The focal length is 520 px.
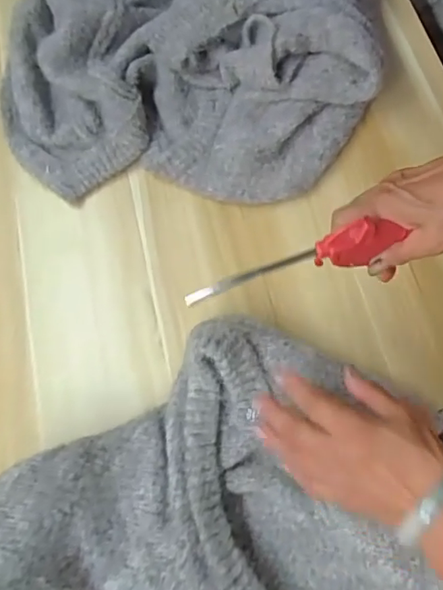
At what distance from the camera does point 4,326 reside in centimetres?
62.6

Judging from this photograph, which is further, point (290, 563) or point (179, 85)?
point (179, 85)

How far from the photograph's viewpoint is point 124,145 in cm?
60.1

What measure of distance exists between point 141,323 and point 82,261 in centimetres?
9.5

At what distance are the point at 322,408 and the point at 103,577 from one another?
0.22m

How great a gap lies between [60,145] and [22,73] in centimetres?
10.1

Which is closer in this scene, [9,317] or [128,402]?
[128,402]

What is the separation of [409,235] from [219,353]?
0.648 feet

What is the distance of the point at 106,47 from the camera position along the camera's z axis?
2.046 ft

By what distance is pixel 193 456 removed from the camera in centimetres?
50.7

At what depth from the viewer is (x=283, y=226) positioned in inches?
22.83

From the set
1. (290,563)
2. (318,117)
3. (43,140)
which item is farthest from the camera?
(43,140)

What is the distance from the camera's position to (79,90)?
1.963 ft

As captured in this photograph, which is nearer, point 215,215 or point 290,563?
point 290,563

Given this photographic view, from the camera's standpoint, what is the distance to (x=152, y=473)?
0.51 meters

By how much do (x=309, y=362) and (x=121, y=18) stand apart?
0.46 metres

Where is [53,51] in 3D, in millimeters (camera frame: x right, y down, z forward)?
(-197, -288, 602)

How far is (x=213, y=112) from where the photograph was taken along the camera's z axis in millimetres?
597

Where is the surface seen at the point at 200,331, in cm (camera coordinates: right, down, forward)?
(-1.7, 3.0, 51.0)

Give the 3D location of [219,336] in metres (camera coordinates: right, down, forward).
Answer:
(0.001, 0.034, 0.491)

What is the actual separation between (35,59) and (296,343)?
0.46 meters

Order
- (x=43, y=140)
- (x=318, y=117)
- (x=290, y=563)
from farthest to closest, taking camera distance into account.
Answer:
(x=43, y=140) > (x=318, y=117) > (x=290, y=563)

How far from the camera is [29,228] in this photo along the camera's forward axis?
0.61 meters
